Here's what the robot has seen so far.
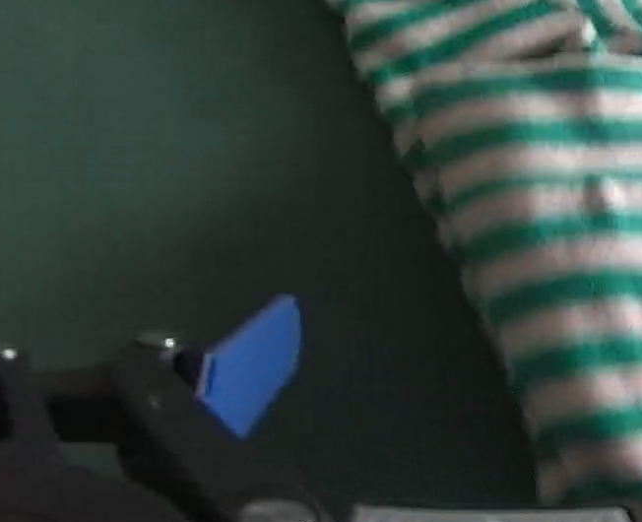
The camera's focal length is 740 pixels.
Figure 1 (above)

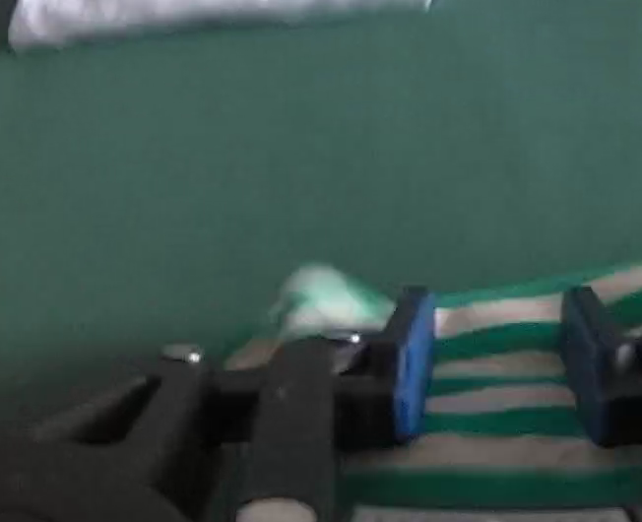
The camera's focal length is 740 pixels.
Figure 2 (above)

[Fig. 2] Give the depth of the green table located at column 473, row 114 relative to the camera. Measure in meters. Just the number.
0.294

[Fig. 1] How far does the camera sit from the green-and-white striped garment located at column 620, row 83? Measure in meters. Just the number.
0.222

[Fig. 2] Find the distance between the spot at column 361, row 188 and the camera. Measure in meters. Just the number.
0.276

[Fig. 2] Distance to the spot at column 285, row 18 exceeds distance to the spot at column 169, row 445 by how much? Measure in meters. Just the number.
0.286

